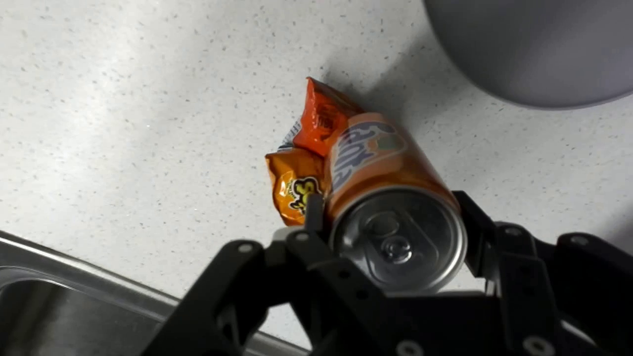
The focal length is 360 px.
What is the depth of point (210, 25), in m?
0.25
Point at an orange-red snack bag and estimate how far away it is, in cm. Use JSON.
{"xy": [330, 108], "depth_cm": 24.6}
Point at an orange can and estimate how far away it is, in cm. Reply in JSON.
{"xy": [392, 205], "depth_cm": 14.1}
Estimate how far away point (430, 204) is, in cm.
14.0
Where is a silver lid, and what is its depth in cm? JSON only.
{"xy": [398, 234], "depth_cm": 14.4}
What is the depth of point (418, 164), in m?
0.15
